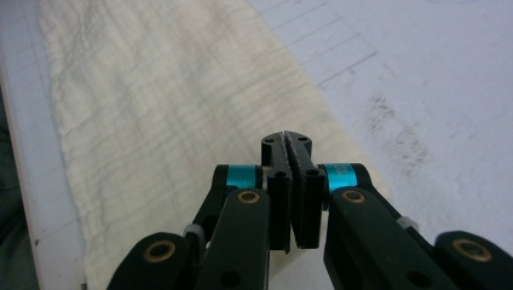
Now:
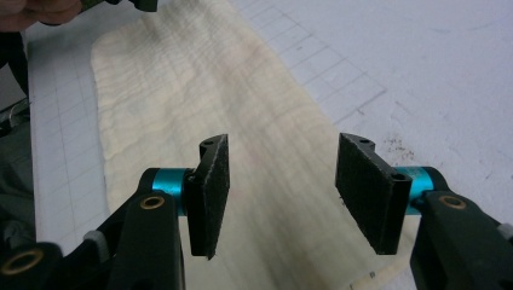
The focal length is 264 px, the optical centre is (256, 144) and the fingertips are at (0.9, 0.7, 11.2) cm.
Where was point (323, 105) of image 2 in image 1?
[316, 62]
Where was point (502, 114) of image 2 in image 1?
[472, 84]
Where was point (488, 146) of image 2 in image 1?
[456, 110]
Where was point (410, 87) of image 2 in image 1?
[400, 51]
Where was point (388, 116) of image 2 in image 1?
[376, 77]
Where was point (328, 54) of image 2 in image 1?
[325, 12]
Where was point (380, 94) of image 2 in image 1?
[370, 56]
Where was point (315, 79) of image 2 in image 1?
[310, 35]
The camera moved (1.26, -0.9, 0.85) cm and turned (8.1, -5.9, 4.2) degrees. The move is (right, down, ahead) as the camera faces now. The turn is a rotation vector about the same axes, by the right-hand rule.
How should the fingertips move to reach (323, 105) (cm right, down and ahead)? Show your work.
In image 1: (316, 62)
Lens distortion: small
With the camera's turn undone = (316, 62) rotated by (-8.1, 5.9, -4.2) degrees = (338, 95)
Disparity in x = 338 - 323 = 15 px
Pixels from centre = 338 - 256 = 82 px
Depth = (focal length · move right - pixels from centre · move ahead) / disparity = (264 · 1.26 - 82 · 0.85) / 15 = (332.64 - 69.7) / 15 = 262.94 / 15 = 17.5 cm
Right of the camera = (x - centre x) · depth / focal length = (323 - 256) · 17.5 / 264 = 4.4 cm
Down from the camera = (y - centre y) · depth / focal length = (105 - 144) · 17.5 / 264 = -2.6 cm
From the fingertips = (right, down, depth) - fingertips = (4.4, -2.6, 17.5) - (0.9, 0.7, 11.2) = (3.5, -3.3, 6.3) cm
Would closing now pinch that exact spot? no
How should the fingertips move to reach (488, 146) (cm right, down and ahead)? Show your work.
In image 1: (456, 110)
Lens distortion: small, but the parallax is too slight for a reliable depth
Depth by eye ≈ 13.4 cm
Right of the camera = (x - centre x) · depth / focal length = (488 - 256) · 13.4 / 264 = 11.8 cm
Down from the camera = (y - centre y) · depth / focal length = (146 - 144) · 13.4 / 264 = 0.1 cm
From the fingertips = (right, down, depth) - fingertips = (11.8, 0.1, 13.4) - (0.9, 0.7, 11.2) = (10.9, -0.6, 2.2) cm
Would closing now pinch that exact spot? no
